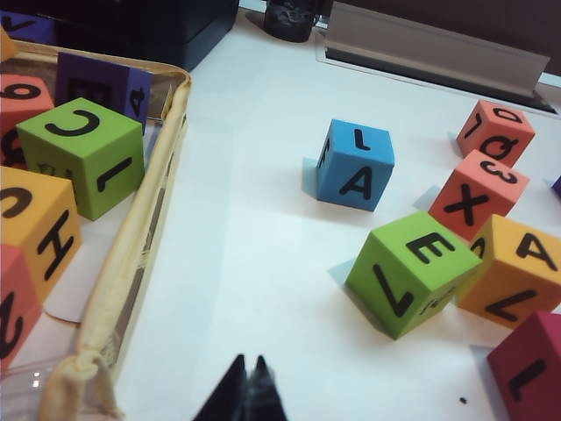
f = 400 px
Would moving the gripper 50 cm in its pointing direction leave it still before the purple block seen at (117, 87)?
nope

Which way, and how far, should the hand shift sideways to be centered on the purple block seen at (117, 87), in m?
0.114 m to the left, more or less.

